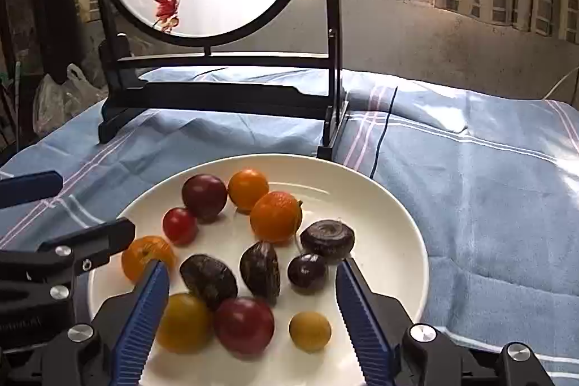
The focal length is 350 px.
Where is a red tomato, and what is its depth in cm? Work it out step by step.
Pixel: (181, 226)
Edge pixels: (179, 207), (179, 244)
Apparent size = 244 - 207 = 37 px
Real size: about 3.2 cm
Depth = focal length * real size / apparent size = 350 * 3.2 / 37 = 30.3 cm
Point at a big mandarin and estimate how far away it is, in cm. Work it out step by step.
Pixel: (274, 219)
Edge pixels: (257, 236), (295, 198)
Apparent size = sqrt((295 - 257)^2 + (236 - 198)^2) = 54 px
Real size: about 4.4 cm
Depth = focal length * real size / apparent size = 350 * 4.4 / 54 = 28.5 cm
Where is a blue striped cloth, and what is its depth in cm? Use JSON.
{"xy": [541, 242], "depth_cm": 24.5}
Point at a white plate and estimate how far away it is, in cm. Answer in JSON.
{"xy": [287, 385], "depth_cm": 18.6}
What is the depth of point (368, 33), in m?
0.97
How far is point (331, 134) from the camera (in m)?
0.39
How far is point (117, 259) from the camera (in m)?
0.27
